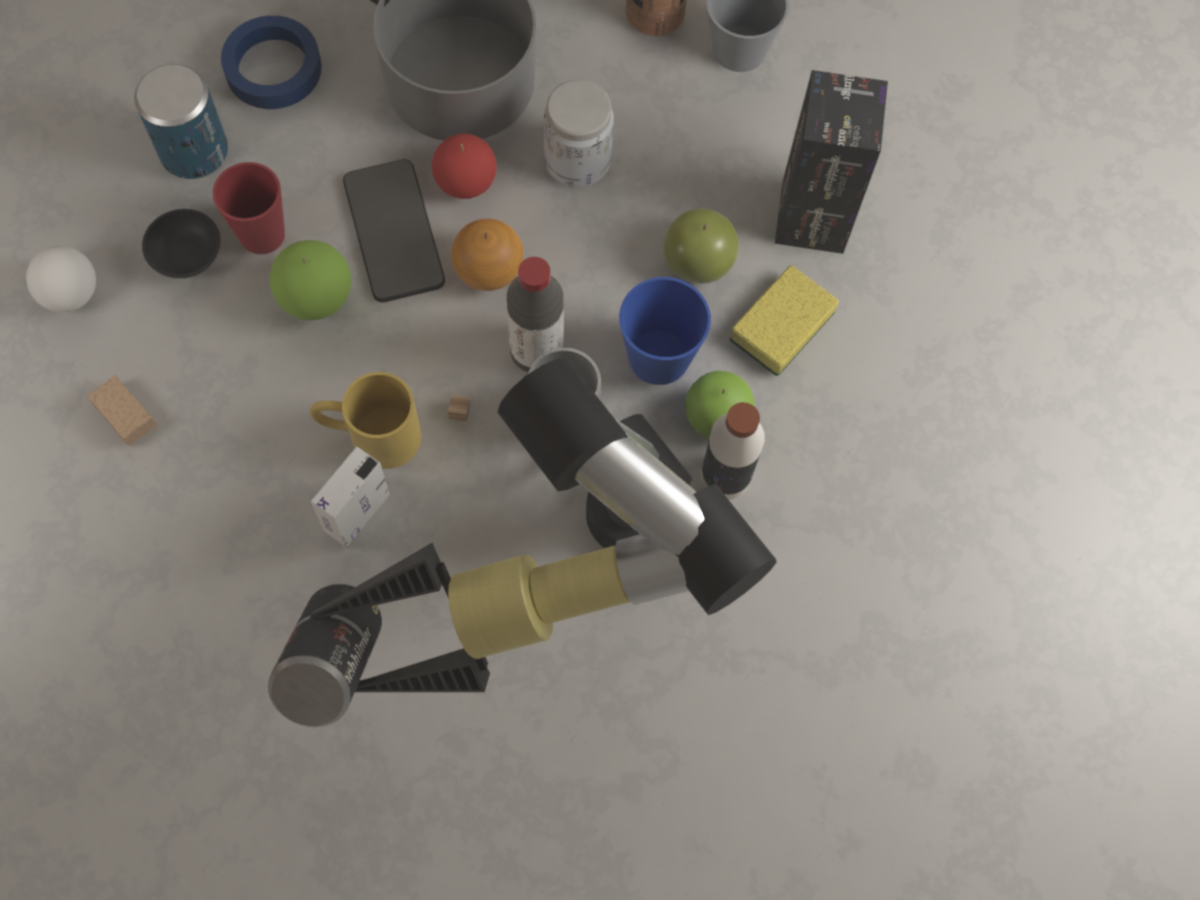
distance from camera to the ball near <61, 279>? Reply in plain English.
The depth is 1.52 m.
distance from camera to point <257, 414>? Reply in plain English.
The depth is 1.54 m.
distance from camera to the phone near <393, 230>? Reply in plain English.
The depth is 1.61 m.
distance from camera to the cup near <663, 328>? Reply in plain English.
The depth is 1.57 m.
distance from camera to the can near <323, 661>? Reply in plain English.
The depth is 1.18 m.
distance from camera to point <850, 281>? Reply in plain English.
The depth is 1.61 m.
Please tell me the depth of point <294, 89> as seen from the camera. Reply in plain English.
Its depth is about 1.65 m.
Give an estimate of the distance between the phone near <393, 230> and the can near <323, 661>. Reply in plain English.
approx 0.58 m
